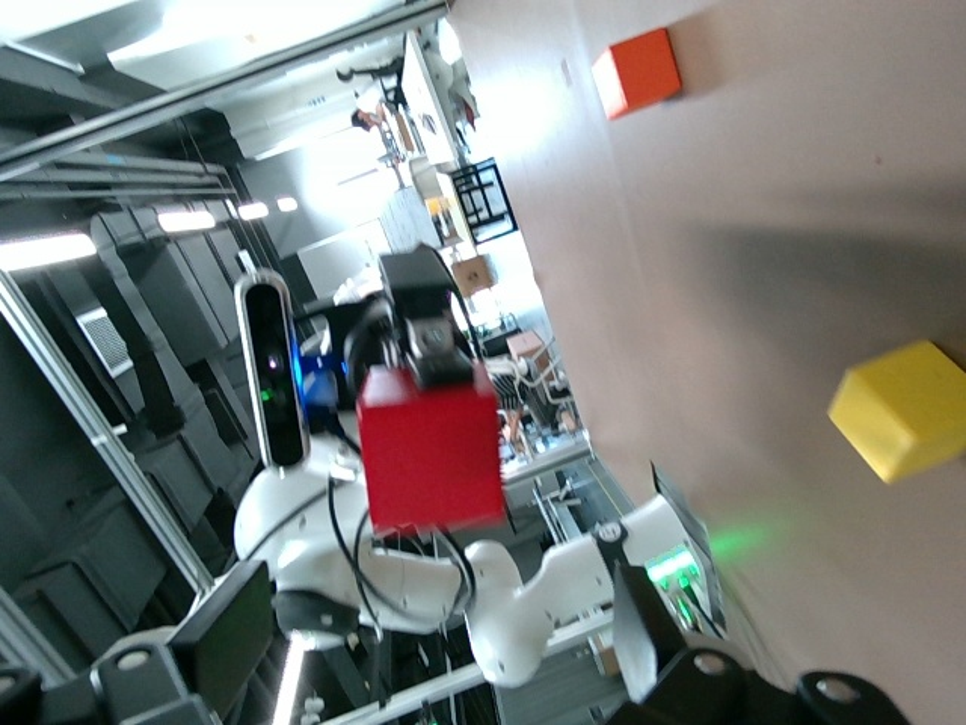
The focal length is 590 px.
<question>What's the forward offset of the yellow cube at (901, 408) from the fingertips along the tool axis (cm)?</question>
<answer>About 13.0 centimetres.</answer>
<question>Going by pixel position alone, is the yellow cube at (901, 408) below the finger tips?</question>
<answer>No.</answer>
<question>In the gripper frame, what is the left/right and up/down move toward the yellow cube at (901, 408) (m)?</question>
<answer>Right: 0.222 metres / up: 0.023 metres.</answer>
